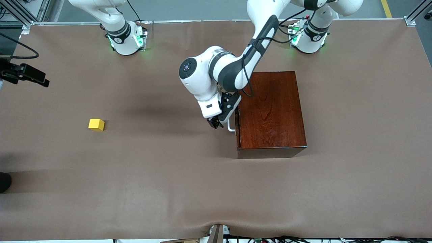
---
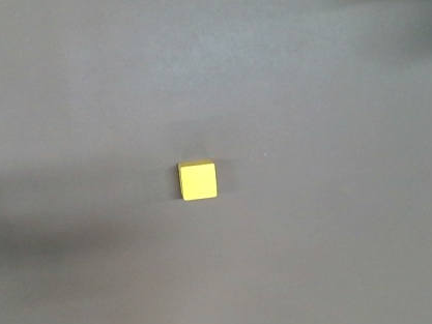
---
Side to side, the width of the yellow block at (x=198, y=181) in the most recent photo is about 5.2 cm.
